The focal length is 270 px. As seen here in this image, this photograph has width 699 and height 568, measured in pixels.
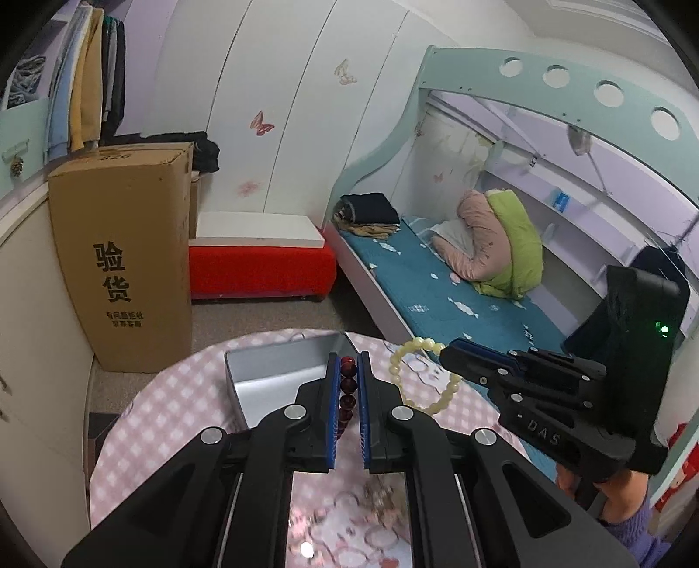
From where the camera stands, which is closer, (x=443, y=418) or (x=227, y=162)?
(x=443, y=418)

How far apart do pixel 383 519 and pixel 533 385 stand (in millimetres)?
212

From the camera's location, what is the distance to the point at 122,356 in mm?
757

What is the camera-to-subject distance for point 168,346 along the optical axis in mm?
833

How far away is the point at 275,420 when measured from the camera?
72 millimetres

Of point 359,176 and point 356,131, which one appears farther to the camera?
point 359,176

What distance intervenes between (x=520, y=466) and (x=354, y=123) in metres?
1.581

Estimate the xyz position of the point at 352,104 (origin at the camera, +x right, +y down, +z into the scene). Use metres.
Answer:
(0.009, -1.020, 1.205)

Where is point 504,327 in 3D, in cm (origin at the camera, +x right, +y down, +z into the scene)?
(76.0, 17.1, 118.3)

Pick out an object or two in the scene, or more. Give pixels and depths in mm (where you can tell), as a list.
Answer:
- red bench [262, 271]: 1256 mm
- pink checked cloth [166, 415]: 221 mm
- dark red bead bracelet [348, 387]
- pale bracelet [415, 376]
- grey open box [267, 372]: 301 mm
- blue cover [437, 289]: 1252 mm

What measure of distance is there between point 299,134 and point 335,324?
3.437 feet

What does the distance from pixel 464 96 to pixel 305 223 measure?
1.345m

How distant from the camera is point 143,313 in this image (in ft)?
2.331

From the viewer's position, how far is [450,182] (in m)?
1.796

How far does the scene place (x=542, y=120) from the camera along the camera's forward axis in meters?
1.304

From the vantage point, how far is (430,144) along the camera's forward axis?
5.022 feet

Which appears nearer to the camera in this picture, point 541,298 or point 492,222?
point 492,222

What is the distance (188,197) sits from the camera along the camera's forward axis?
2.652ft
